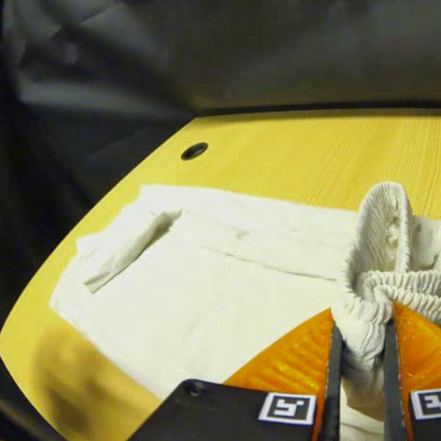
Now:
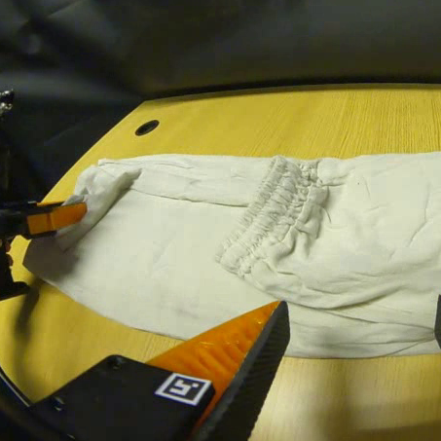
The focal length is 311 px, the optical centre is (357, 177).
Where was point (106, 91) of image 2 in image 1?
[152, 106]
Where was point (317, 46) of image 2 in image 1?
[397, 61]
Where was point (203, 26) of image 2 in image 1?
[258, 35]
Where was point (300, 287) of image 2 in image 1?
hidden
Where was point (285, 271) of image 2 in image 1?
hidden
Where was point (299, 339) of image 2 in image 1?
out of view
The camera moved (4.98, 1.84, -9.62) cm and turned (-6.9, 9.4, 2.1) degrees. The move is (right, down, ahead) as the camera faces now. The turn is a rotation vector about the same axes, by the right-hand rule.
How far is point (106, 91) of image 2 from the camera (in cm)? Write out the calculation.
In image 1: (152, 106)
Lens distortion: too large to triangulate
Estimated depth: about 53.8 cm
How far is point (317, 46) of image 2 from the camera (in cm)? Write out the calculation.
In image 1: (397, 61)
Lens distortion: too large to triangulate
Estimated depth: about 48.4 cm
